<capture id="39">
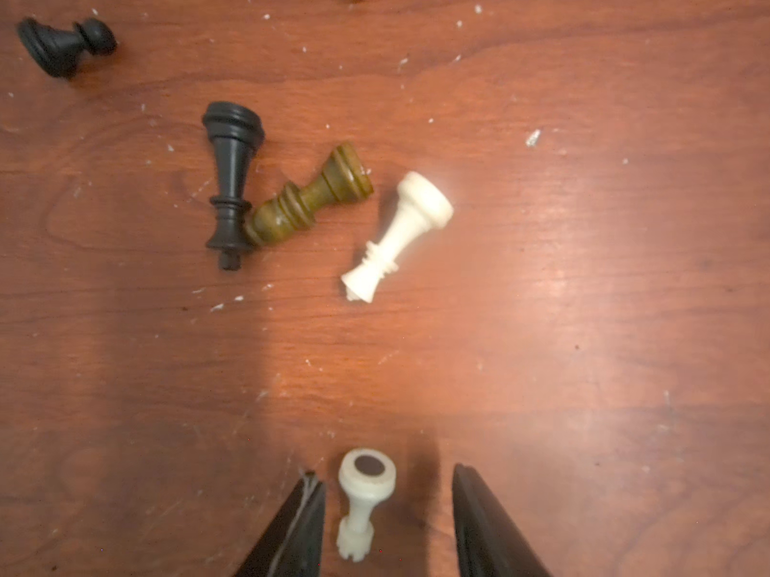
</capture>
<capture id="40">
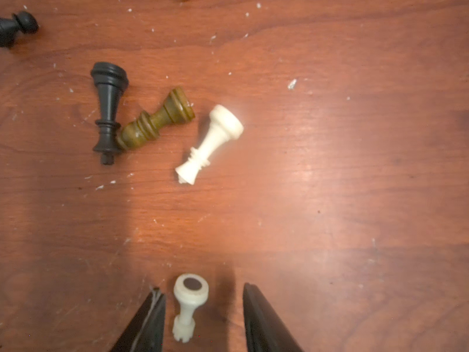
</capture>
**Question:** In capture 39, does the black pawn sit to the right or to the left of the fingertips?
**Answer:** left

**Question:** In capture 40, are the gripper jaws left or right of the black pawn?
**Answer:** right

